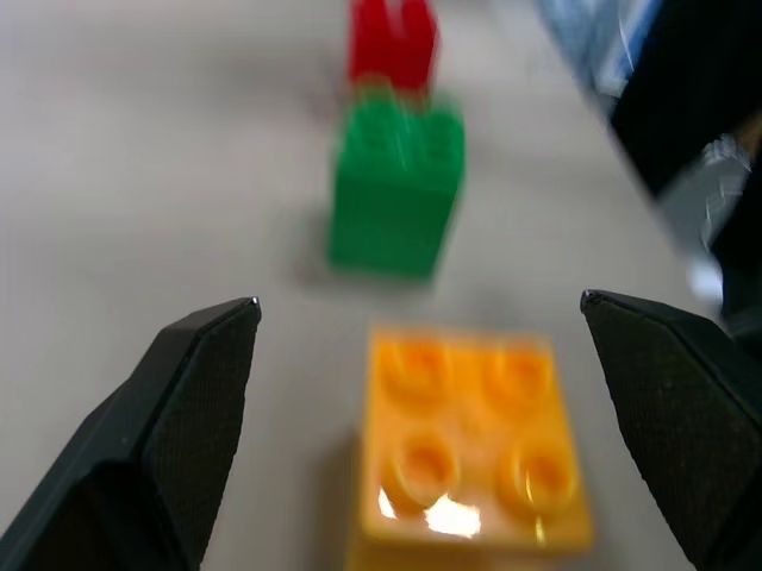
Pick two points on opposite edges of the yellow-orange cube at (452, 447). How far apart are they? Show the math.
Real size ≈ 3.4 cm
Endpoints: (362, 447), (575, 447)
Apparent size = 575 − 362 = 213 px
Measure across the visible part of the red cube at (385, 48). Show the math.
Real size ≈ 3.1 cm
Endpoints: (351, 47), (438, 51)
Apparent size = √((438 − 351)² + (51 − 47)²) = 87 px
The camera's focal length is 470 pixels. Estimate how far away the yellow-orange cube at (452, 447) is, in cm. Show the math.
Depth = focal length × real size / apparent size = 470 × 3.4 / 213 = 7.5 cm
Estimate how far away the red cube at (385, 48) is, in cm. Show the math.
Depth = focal length × real size / apparent size = 470 × 3.1 / 87 = 16.7 cm
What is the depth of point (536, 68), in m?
0.252
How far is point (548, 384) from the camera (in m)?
0.082
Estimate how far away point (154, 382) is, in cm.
6.4
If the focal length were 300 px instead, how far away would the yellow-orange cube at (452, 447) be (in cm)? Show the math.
Depth = focal length × real size / apparent size = 300 × 3.4 / 213 = 4.8 cm
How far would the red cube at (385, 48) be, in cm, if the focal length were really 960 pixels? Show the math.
Depth = focal length × real size / apparent size = 960 × 3.1 / 87 = 34.2 cm
